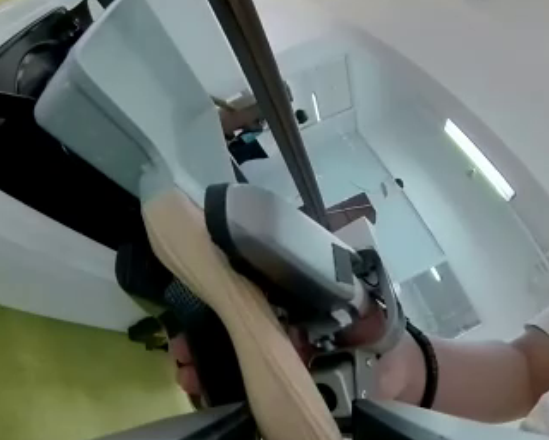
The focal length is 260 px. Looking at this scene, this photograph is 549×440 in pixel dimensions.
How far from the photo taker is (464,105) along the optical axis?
144.9cm

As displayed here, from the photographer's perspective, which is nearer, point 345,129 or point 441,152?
point 441,152

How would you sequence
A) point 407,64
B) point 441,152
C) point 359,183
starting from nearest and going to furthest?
point 407,64 < point 441,152 < point 359,183

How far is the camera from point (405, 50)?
1883 mm

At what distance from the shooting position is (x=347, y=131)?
4325mm

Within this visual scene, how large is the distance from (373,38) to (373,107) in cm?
172.6

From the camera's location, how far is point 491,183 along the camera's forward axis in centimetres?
235.9

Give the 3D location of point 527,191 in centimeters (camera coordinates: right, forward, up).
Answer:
(149.7, 116.4, 25.1)

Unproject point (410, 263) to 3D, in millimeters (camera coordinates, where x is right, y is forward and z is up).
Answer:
(1739, 2993, -514)

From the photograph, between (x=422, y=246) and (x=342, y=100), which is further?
(x=342, y=100)

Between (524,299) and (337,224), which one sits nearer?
(337,224)

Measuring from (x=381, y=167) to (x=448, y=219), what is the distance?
4.240 feet

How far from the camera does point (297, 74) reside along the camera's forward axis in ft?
11.05

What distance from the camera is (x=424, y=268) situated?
2.91 metres

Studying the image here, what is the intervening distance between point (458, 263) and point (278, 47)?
11.450 feet

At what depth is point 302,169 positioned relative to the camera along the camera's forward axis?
939 millimetres

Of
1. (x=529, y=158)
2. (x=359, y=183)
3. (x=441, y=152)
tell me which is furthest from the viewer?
(x=359, y=183)

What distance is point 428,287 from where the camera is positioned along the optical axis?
9.594ft

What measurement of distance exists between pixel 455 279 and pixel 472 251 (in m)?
0.42

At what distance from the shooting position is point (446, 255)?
9.571 ft

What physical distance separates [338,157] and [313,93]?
1056mm

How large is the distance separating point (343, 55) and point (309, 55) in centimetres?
49.6

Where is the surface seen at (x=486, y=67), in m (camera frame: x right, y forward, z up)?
(1.581, 1.562, 1.284)
